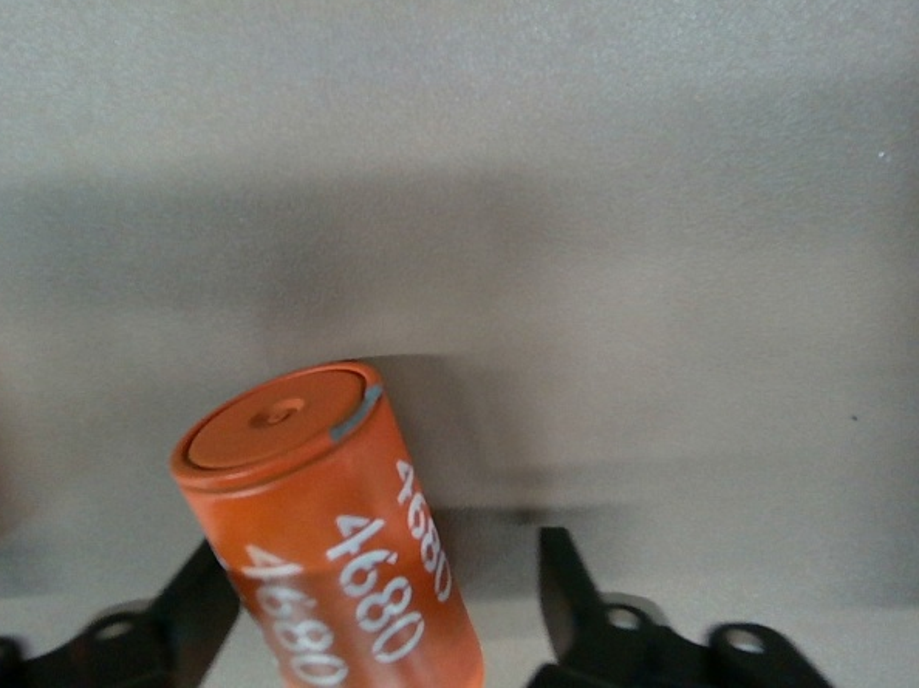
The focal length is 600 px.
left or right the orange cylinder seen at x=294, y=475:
left
